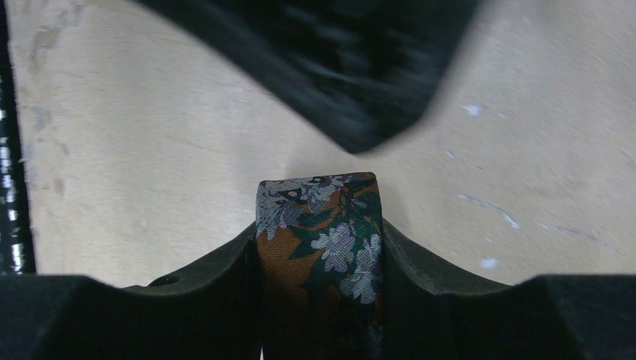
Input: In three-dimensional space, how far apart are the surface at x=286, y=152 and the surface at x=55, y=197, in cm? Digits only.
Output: 12.4
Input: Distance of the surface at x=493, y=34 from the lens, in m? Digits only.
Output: 0.143
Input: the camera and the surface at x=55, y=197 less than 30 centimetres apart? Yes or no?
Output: yes
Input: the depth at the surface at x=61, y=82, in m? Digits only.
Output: 0.162
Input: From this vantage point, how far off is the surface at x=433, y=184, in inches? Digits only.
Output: 5.9
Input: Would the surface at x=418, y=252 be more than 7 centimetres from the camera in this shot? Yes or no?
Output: yes
